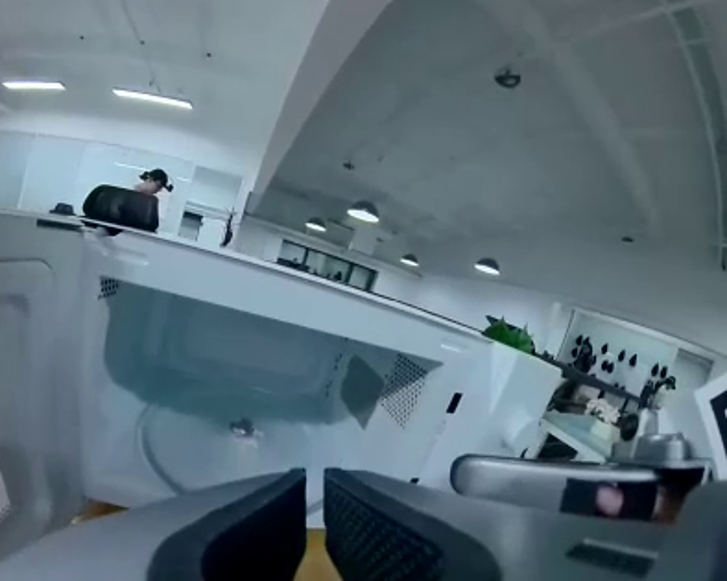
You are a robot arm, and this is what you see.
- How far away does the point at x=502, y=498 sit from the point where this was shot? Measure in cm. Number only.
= 12
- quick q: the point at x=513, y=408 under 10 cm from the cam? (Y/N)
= N
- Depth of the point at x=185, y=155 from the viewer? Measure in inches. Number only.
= 141
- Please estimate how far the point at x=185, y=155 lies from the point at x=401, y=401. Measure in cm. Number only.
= 482
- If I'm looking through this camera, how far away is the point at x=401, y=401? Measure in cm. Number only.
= 27
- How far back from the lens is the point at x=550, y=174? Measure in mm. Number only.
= 2632
